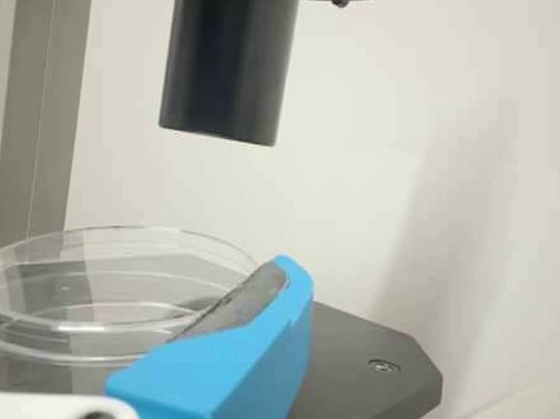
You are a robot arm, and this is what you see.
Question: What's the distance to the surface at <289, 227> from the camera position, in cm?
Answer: 35.8 cm

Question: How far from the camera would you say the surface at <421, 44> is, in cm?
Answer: 32.4 cm

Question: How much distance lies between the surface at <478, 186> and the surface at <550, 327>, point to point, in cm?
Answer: 8.6 cm

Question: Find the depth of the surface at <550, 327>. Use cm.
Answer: 30.0 cm

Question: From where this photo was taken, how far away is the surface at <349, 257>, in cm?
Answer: 34.5 cm

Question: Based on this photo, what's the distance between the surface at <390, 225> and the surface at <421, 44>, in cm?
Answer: 10.8 cm

